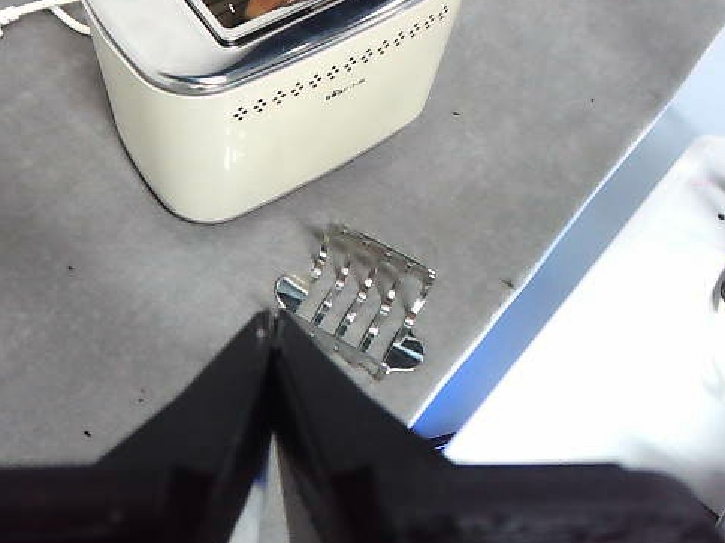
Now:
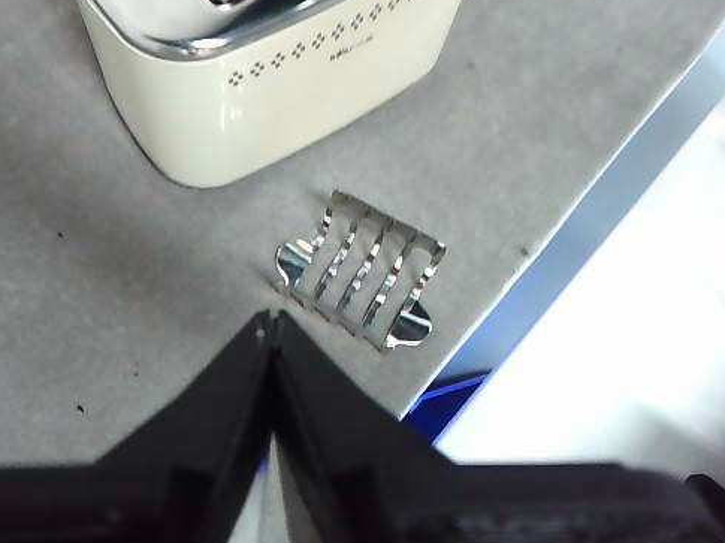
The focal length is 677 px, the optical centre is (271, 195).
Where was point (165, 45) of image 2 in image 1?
[177, 81]
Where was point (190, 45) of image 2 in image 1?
[199, 81]
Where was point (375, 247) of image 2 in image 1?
[369, 280]
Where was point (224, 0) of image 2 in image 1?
[231, 42]
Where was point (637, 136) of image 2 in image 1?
[613, 177]
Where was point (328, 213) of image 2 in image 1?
[323, 249]
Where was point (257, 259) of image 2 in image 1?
[257, 291]
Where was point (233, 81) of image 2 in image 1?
[238, 116]
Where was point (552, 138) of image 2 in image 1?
[533, 178]
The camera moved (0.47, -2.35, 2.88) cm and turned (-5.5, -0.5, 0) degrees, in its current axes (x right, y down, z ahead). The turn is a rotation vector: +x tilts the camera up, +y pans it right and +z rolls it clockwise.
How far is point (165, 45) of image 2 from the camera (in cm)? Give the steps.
Same point in image 1: (177, 81)
Lens distortion: small
Without the rotation = (177, 81) rotated by (5.5, 0.5, 0) degrees = (181, 13)
Disparity in y = 13 - 45 = -32 px
Pixels from centre = 13 - 195 = -182 px
Depth = (focal length * move down - pixels from centre * move ahead) / disparity = (677 * (-2.35) - (-182) * 2.88) / (-32) = (-1590.95 - (-524.16)) / (-32) = -1066.79 / (-32) = 33.3 cm
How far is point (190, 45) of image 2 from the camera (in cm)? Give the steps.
Same point in image 1: (199, 81)
Lens distortion: small
Without the rotation = (199, 81) rotated by (5.5, 0.5, 0) degrees = (204, 13)
Disparity in y = 13 - 45 = -32 px
Pixels from centre = 13 - 195 = -182 px
Depth = (focal length * move down - pixels from centre * move ahead) / disparity = (677 * (-2.35) - (-182) * 2.88) / (-32) = (-1590.95 - (-524.16)) / (-32) = -1066.79 / (-32) = 33.3 cm
